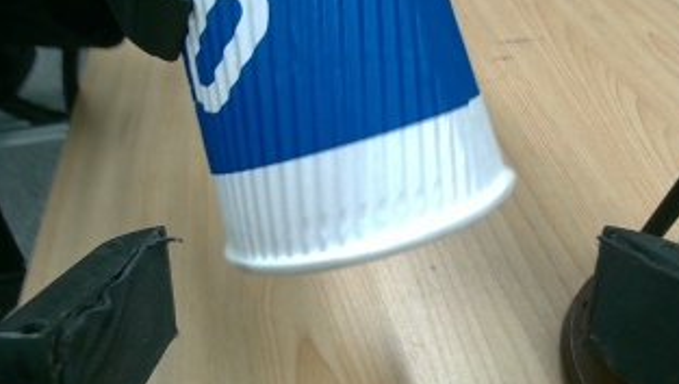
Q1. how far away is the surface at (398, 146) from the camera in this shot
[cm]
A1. 9.3 cm.

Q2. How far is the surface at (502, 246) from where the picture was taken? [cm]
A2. 22.9 cm.

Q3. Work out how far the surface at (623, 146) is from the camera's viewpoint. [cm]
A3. 27.4 cm.

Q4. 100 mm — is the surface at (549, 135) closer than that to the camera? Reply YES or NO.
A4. NO.

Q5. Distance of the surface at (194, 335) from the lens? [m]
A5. 0.201 m.

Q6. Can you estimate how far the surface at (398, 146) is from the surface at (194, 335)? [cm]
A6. 14.9 cm.

